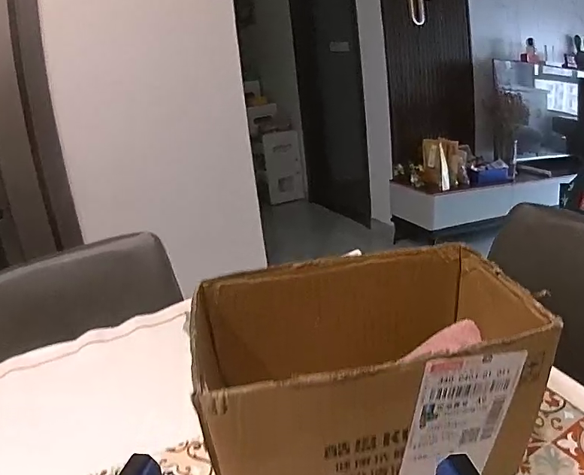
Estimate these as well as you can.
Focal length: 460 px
> Say which is more distant from the camera: the spot at (516, 114) or the spot at (455, 367).
the spot at (516, 114)
> In this photo, does the spot at (105, 27) lie less than 300 cm from the point the shot was taken from?
Yes
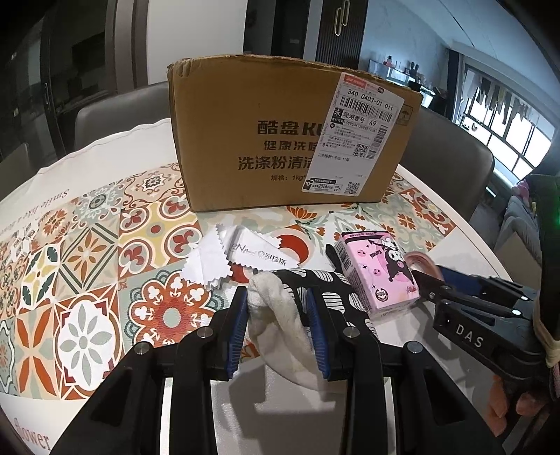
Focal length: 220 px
> Say which is more distant from the camera: the spot at (329, 86) or the spot at (443, 177).
the spot at (443, 177)
> In this photo, does the spot at (448, 264) lie less than 10 cm from the point the shot was taken from?
No
